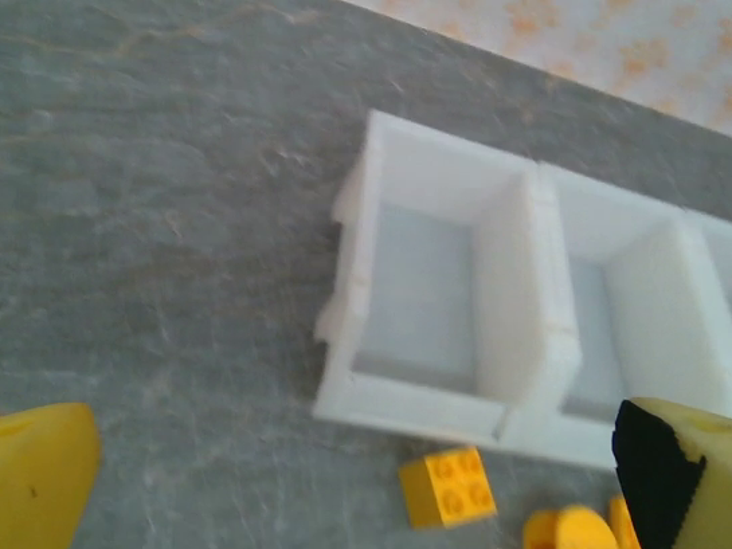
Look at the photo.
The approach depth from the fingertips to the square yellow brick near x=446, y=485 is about 0.116 m.
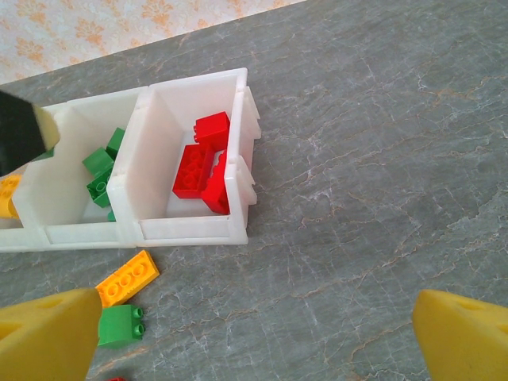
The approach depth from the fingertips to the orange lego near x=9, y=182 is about 0.294 m.
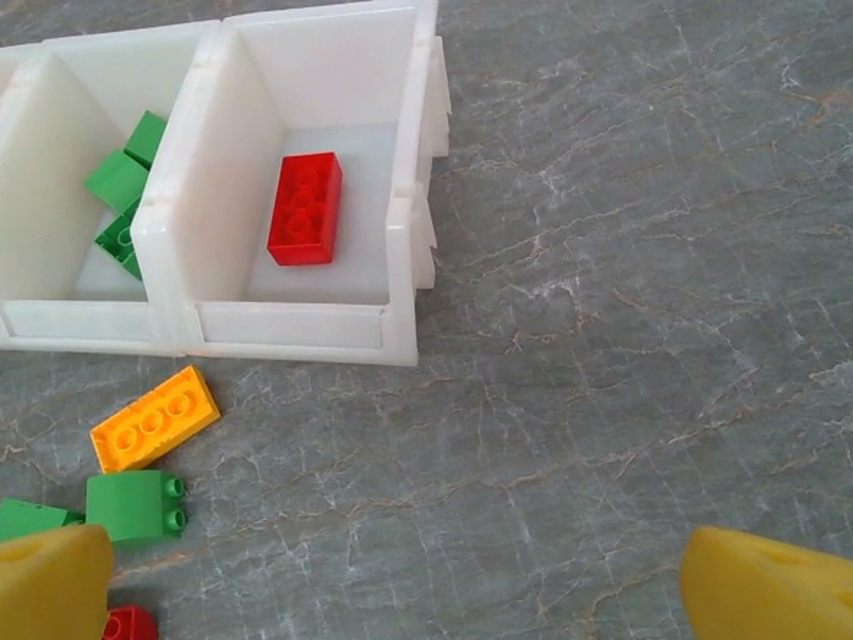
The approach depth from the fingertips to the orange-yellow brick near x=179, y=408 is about 0.181 m.
